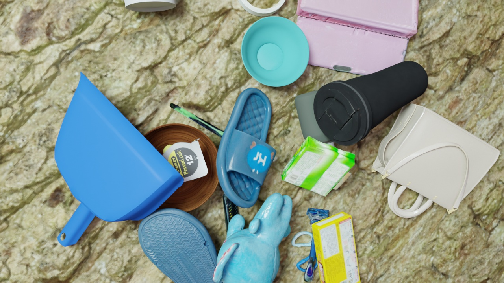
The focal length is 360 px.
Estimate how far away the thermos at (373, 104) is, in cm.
62.2
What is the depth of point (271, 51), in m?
0.626
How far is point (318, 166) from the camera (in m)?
0.629
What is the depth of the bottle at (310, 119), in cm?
65.9
